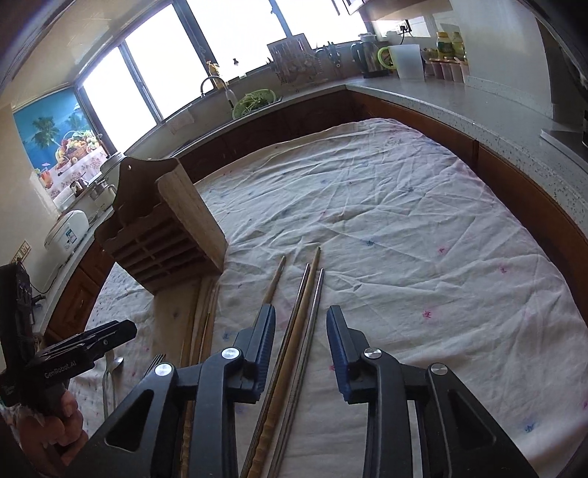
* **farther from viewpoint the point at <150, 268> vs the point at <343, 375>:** The point at <150, 268>
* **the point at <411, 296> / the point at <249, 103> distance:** 1.48 m
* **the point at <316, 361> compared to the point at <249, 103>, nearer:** The point at <316, 361>
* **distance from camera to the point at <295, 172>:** 0.39 m
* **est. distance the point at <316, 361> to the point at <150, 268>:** 0.25 m
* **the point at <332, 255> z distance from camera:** 0.23 m
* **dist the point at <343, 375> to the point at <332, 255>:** 0.16 m
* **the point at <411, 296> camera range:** 0.17 m
